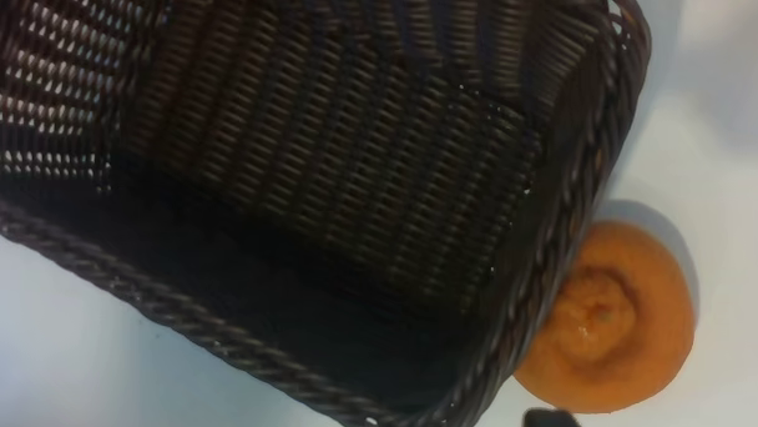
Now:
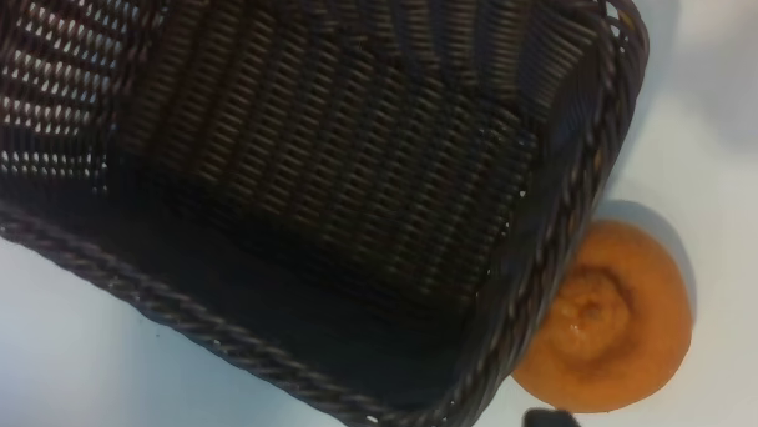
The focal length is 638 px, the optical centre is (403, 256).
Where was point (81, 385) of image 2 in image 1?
[83, 384]
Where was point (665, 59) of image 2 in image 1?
[669, 58]
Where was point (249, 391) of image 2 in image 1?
[251, 391]
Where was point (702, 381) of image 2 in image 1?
[707, 382]
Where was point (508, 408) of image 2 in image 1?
[508, 409]
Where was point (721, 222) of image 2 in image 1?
[725, 223]
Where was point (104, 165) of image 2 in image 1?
[107, 165]
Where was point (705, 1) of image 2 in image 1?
[709, 1]
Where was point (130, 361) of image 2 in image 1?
[132, 361]
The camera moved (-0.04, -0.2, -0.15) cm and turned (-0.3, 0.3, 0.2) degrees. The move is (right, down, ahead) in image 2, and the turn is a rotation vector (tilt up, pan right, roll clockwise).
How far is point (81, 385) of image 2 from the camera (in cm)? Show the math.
Same point in image 1: (83, 384)
Lens distortion: small
Corrected for the turn = (83, 384) rotated by (0.3, -0.3, -0.2) degrees = (80, 382)
Disparity in y = 382 - 385 = -3 px, too small to triangulate
Estimated depth: about 42.6 cm
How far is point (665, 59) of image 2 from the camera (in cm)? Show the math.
Same point in image 1: (669, 58)
Lens distortion: small
Corrected for the turn = (669, 58) rotated by (0.3, -0.3, -0.2) degrees = (665, 54)
Disparity in y = 54 - 59 = -5 px, too small to triangulate
Estimated depth: about 35.5 cm
